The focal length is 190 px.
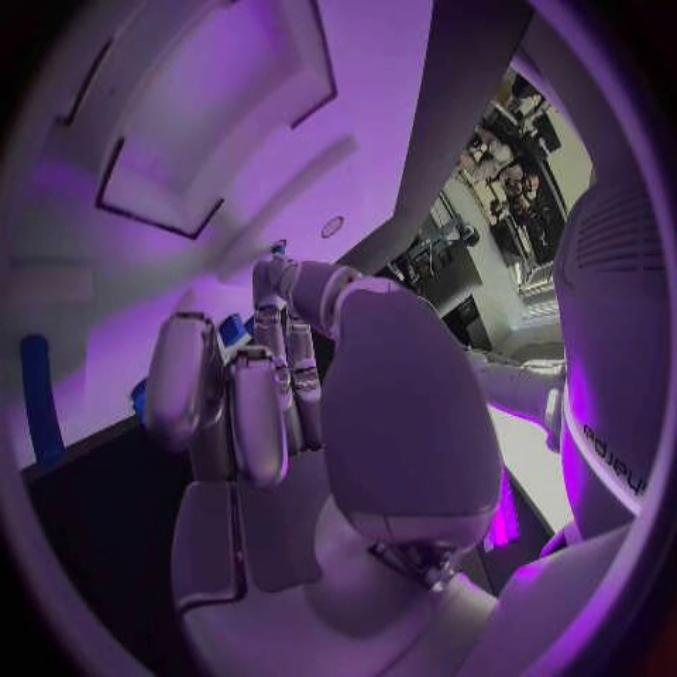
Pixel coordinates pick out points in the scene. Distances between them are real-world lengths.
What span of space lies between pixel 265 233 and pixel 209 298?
57 millimetres

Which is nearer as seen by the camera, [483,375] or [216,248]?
[216,248]

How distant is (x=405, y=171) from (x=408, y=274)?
530 millimetres

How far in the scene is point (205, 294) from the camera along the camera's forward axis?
0.368 ft

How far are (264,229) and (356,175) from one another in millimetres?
68

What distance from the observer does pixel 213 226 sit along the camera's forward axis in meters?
0.08

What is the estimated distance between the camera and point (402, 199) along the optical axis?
0.20m

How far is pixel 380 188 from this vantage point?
0.14 metres

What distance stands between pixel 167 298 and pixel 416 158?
0.693 ft

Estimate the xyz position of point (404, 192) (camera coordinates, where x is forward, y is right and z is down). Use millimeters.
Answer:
(183, 80, -132)

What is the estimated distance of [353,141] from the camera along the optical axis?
0.08 meters

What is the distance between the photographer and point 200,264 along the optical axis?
90 mm

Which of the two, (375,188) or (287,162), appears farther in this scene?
(375,188)

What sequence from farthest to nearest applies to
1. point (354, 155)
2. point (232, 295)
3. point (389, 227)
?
1. point (389, 227)
2. point (232, 295)
3. point (354, 155)

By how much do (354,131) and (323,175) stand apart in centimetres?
2.7

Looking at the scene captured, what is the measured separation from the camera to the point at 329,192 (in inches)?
4.33

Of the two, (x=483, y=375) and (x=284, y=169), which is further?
(x=483, y=375)

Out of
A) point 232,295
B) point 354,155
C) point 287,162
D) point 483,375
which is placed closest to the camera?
point 287,162

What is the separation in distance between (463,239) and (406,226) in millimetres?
1318

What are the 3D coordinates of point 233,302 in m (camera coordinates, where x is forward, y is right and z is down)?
(0.147, -0.085, -0.024)

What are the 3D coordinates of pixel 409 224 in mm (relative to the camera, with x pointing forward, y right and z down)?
(316, 142, -169)

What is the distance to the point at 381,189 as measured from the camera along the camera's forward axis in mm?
146

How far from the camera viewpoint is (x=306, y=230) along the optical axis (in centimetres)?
13.2
